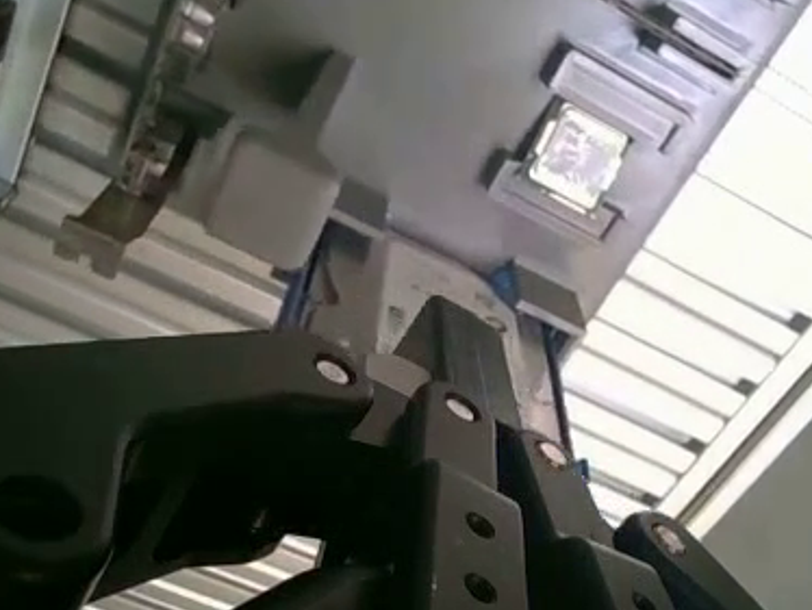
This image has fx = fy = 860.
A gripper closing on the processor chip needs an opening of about 4 cm.
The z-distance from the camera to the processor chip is 34 cm.
